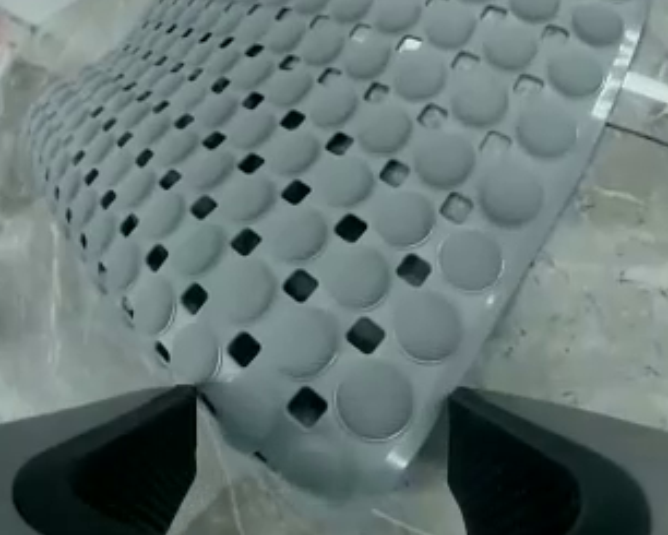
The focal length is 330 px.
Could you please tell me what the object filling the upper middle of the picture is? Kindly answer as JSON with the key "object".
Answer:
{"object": "grey rubber or plastic mat"}
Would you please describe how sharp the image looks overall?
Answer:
Somewhat soft and low resolution
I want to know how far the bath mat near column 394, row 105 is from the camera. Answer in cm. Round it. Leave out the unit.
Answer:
12
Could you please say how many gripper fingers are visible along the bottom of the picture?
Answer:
There are two gripper fingers visible.
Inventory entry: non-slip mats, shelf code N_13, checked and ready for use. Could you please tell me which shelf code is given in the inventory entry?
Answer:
N_13
